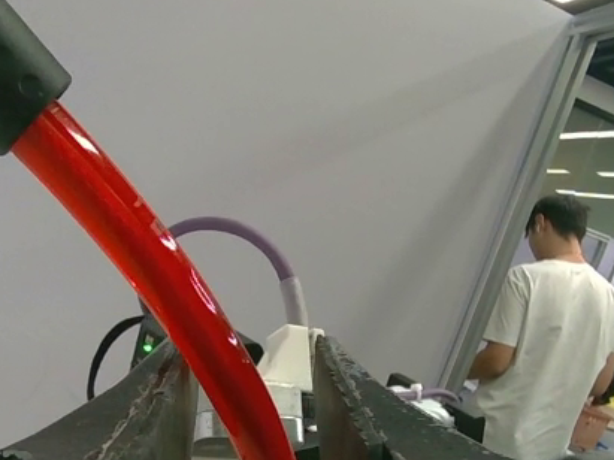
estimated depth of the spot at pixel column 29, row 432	0.686 m
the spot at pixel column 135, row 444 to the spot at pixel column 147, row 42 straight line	0.669 m
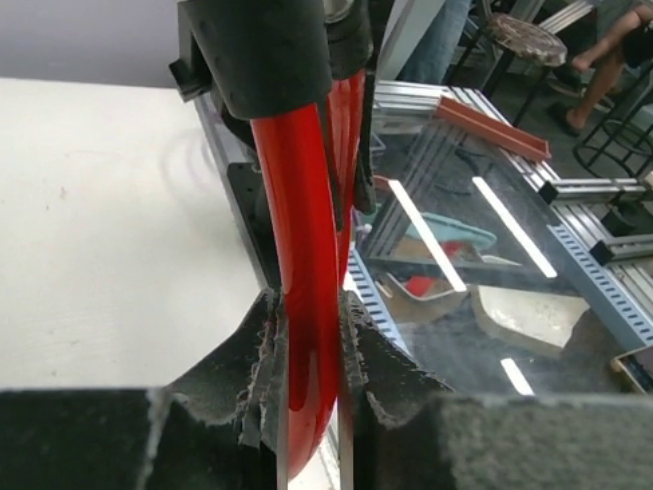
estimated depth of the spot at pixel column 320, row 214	0.103 m
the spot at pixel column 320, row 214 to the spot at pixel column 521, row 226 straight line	0.695 m
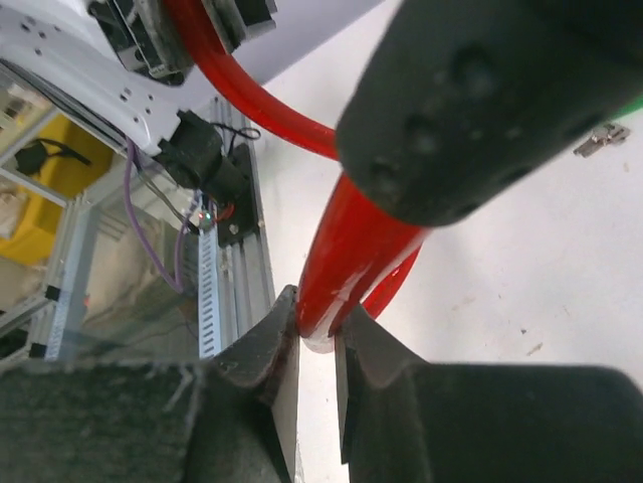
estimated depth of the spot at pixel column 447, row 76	0.038 m
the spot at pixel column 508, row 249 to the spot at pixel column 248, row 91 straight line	0.302 m
